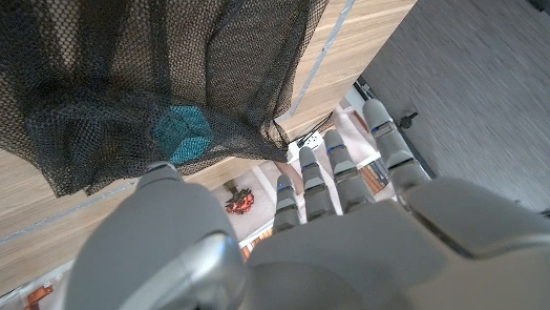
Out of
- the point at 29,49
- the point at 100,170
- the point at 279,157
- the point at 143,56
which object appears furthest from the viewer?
the point at 279,157

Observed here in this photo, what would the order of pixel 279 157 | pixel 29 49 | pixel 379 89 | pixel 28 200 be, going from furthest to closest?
pixel 379 89, pixel 279 157, pixel 28 200, pixel 29 49

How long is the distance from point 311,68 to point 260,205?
0.43 metres

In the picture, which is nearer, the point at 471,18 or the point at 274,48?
the point at 274,48

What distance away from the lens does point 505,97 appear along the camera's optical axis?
1.33 m

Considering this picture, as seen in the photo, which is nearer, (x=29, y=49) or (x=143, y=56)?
(x=29, y=49)

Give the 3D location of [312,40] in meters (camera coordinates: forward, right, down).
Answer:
(0.387, 0.061, -0.173)

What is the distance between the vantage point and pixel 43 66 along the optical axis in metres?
0.19

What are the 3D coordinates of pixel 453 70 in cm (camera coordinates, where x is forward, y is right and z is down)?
(147.9, 110.6, -47.7)

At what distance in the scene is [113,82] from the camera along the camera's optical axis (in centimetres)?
23.7

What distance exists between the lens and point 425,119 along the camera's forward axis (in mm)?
1718

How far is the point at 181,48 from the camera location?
255 mm

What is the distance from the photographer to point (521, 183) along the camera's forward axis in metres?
1.41

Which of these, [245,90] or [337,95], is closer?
[245,90]

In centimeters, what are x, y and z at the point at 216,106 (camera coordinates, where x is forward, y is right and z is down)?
(37.1, -9.3, -7.1)

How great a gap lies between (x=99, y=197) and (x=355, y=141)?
0.81 m

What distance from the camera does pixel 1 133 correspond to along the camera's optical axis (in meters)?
0.21

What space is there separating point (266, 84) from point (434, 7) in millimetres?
1600

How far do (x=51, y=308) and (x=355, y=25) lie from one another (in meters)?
0.87

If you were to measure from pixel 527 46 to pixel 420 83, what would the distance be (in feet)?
1.71

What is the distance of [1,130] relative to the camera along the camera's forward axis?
0.21 meters

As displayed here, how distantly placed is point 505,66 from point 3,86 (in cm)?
186.9

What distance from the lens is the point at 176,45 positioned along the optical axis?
249 mm
